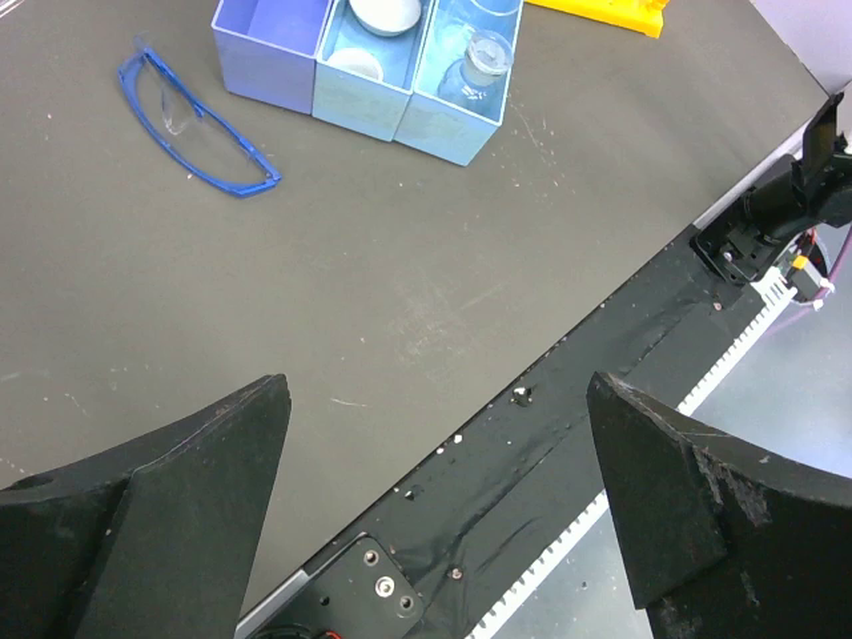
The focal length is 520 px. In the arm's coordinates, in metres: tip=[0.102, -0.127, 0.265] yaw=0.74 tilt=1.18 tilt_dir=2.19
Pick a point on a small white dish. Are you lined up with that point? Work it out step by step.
Small white dish: at (356, 60)
Spot straight below the gripper: (345, 441)
Offset right in the picture ~ -0.012 m, after correcting for the viewing angle (in raw pixels, the point is right of the landing spot)
Offset up in the picture ~ 0.300 m
Picture right, in the arm's axes = (cos(yaw), sin(yaw)) = (cos(0.74), sin(0.74)) = (0.738, 0.674)
Picture up, in the arm's axes = (-sin(yaw), cos(yaw)) = (-0.674, 0.738)
Move = offset right * picture right + offset up * picture up = -0.012 * (0.738, 0.674) + 0.300 * (-0.674, 0.738) = (-0.211, 0.213) m
Target = tip + move = (0.102, -0.127) + (-0.211, 0.213) = (-0.109, 0.086) m
Length of the move = sqrt((-0.211)**2 + 0.213**2) = 0.300 m
Lined up (within 0.02 m)? 0.300 >= 0.02, so no
